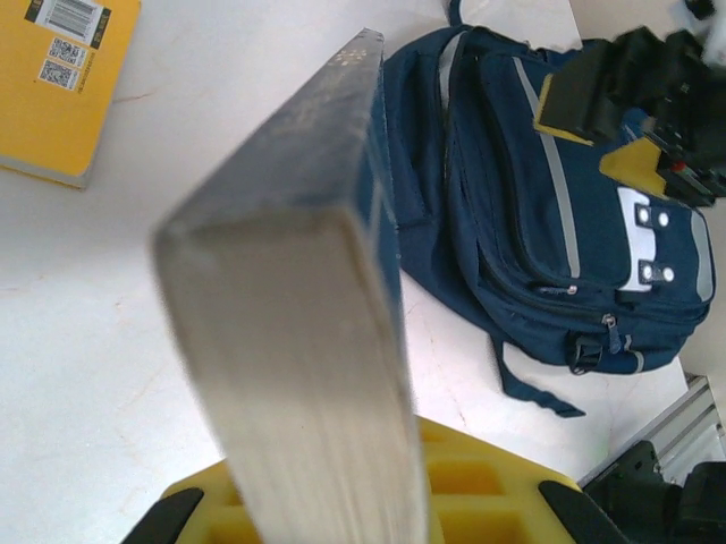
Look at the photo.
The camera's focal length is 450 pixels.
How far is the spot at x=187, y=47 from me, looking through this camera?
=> 331mm.
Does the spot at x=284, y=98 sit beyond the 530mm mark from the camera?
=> No.
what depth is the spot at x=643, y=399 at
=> 567mm.
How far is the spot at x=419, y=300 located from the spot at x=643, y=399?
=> 378mm.
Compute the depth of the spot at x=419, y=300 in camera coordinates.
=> 401mm.
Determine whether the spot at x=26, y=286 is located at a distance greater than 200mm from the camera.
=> Yes.
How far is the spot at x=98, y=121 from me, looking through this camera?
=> 272mm.
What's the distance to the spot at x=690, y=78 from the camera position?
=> 246mm.
